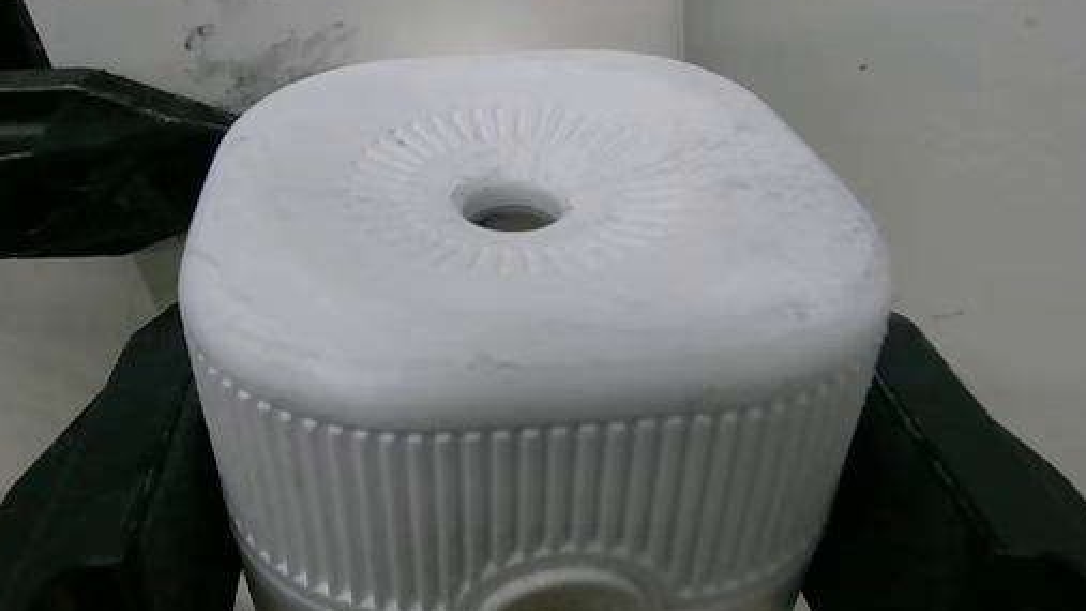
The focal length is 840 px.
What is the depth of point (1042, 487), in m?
0.06
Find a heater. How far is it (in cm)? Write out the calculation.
Location: (536, 320)
Edges: (198, 389), (866, 389)
Apparent span = 866 - 198 = 668 px
Physical span ~ 5.1 cm
Depth = focal length * physical span / apparent span = 840 * 5.1 / 668 = 6.4 cm
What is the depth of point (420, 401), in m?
0.06
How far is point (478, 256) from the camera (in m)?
0.07
